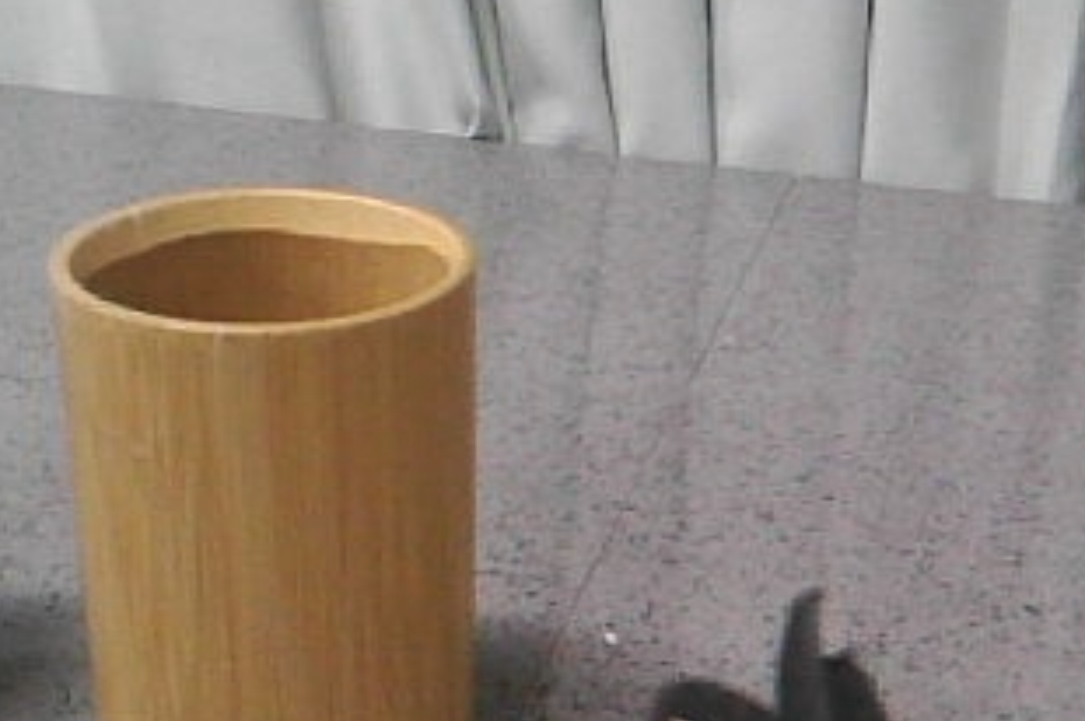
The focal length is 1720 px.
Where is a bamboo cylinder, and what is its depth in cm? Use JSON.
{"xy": [267, 341], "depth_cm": 31.3}
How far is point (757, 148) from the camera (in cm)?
82.5
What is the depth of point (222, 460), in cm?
32.0
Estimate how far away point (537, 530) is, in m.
0.505
